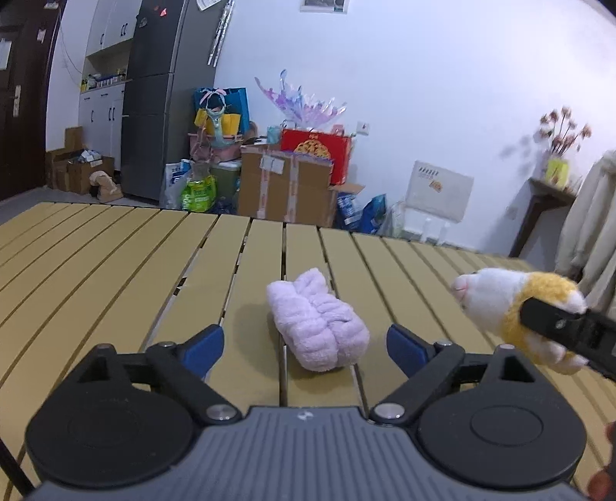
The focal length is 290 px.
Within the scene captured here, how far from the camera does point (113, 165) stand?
217.0 cm

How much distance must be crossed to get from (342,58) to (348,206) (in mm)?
1068

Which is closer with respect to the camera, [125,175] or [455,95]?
[455,95]

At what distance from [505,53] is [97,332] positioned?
239.3cm

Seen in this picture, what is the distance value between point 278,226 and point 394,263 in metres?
0.206

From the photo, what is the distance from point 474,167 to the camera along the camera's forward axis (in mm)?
1652

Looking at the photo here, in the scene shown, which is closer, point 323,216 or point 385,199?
point 323,216

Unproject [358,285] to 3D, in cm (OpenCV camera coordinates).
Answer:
(6.6, 3.5, 36.0)

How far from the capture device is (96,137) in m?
2.160

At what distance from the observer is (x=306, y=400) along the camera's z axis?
19.4 centimetres

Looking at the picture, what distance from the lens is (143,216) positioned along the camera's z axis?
458 mm

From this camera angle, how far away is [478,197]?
1711 mm

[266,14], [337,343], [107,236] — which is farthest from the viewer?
[266,14]

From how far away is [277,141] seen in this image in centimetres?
172.8

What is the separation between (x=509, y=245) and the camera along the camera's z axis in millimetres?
1737

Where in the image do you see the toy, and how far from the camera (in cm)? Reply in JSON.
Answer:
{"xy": [512, 308], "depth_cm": 15.1}

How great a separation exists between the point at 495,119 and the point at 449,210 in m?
0.746

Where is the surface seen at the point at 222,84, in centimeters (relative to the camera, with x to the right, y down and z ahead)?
(-67.4, -138.6, 193.2)

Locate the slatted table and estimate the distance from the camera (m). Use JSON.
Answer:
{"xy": [116, 262], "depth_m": 0.311}
